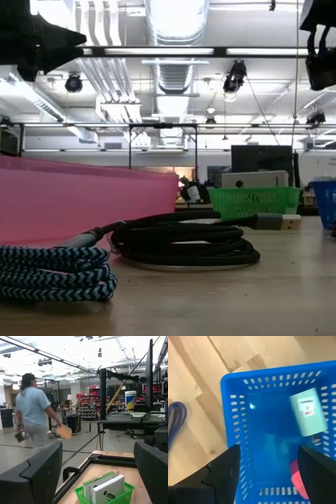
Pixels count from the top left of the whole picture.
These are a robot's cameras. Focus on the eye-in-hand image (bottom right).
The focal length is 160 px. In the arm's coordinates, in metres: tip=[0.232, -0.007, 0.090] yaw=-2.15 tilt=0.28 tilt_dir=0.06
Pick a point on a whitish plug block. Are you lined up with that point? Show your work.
Whitish plug block: at (308, 411)
Where the gripper would land: (277, 430)
Error right in the picture ≈ 0.030 m
Error up in the picture ≈ 0.026 m
Picture right, in the arm's axes = (cos(yaw), sin(yaw)) = (cos(-2.15), sin(-2.15)) = (-0.547, -0.837)
Picture up, in the arm's axes = (-sin(yaw), cos(yaw)) = (0.837, -0.547)
Move = error right × picture right + error up × picture up = 0.030 × (-0.547, -0.837) + 0.026 × (0.837, -0.547) = (0.005, -0.039) m
New position = tip + move = (0.232, -0.007) + (0.005, -0.039) = (0.237, -0.046) m
Distance to move = √(0.005² + (-0.039)²) = 0.039 m
Lined up (within 0.02 m)? 0.039 ≥ 0.02, so no
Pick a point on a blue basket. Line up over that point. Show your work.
Blue basket: at (237, 395)
Where the gripper would land: (277, 430)
Error right in the picture ≈ -0.043 m
Error up in the picture ≈ 0.041 m
Picture right, in the arm's axes = (cos(yaw), sin(yaw)) = (cos(-2.15), sin(-2.15)) = (-0.547, -0.837)
Picture up, in the arm's axes = (-sin(yaw), cos(yaw)) = (0.837, -0.547)
Move = error right × picture right + error up × picture up = -0.043 × (-0.547, -0.837) + 0.041 × (0.837, -0.547) = (0.058, 0.014) m
New position = tip + move = (0.232, -0.007) + (0.058, 0.014) = (0.290, 0.007) m
Distance to move = √(0.058² + 0.014²) = 0.060 m
Lined up before moving (within 0.02 m)? 0.060 ≥ 0.02, so no
